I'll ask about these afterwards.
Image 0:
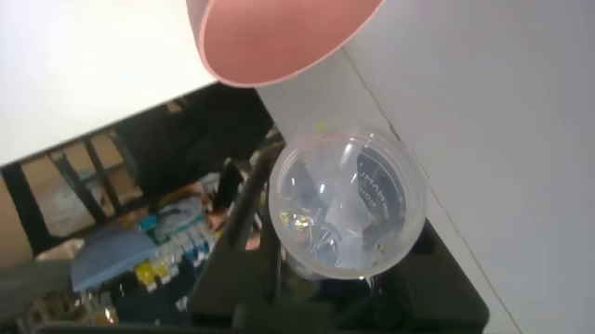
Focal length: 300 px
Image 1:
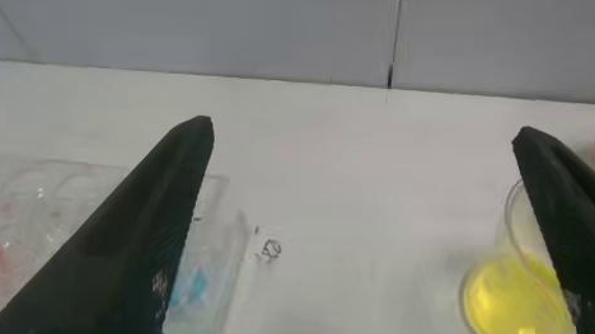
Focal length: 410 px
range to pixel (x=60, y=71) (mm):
474
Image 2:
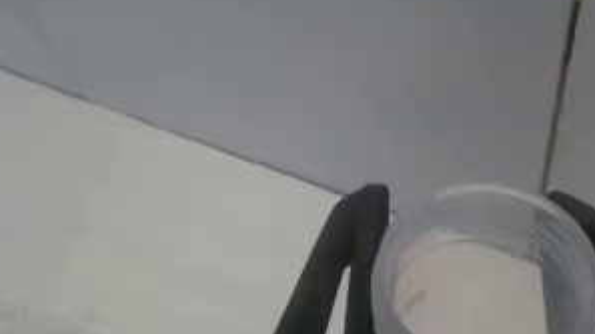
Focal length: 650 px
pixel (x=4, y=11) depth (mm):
557
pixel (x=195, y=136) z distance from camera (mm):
545
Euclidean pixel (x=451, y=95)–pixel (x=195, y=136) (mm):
259
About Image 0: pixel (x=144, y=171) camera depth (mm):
980
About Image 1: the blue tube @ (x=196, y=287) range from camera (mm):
282
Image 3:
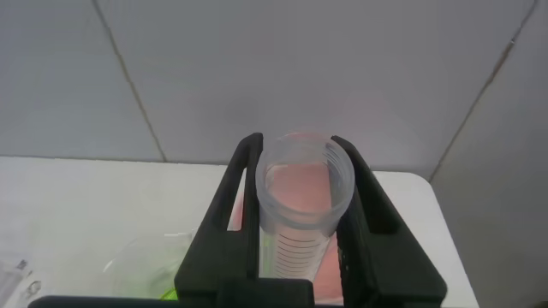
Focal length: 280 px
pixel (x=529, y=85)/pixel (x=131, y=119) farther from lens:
pixel (x=131, y=119)
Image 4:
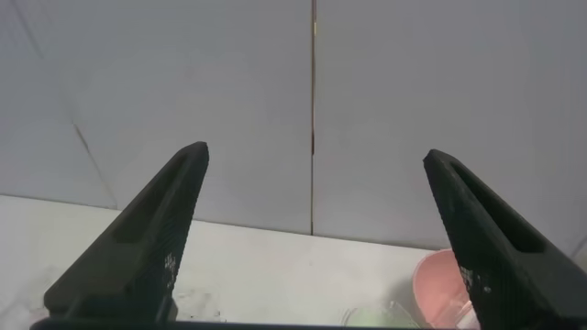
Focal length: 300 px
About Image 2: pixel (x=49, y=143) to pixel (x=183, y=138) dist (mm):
121
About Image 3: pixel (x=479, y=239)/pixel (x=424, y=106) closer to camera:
pixel (x=424, y=106)
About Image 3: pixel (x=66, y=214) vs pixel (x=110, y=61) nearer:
pixel (x=110, y=61)
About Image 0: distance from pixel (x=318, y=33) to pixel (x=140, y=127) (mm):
893
